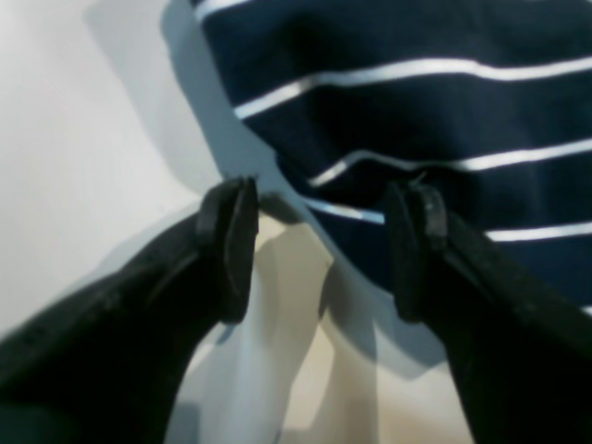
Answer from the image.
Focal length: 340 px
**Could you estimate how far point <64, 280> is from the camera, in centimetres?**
11.4

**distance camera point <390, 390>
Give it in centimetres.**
12.8

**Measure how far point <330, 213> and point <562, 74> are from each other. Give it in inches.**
3.7

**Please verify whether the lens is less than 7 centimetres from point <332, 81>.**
No.

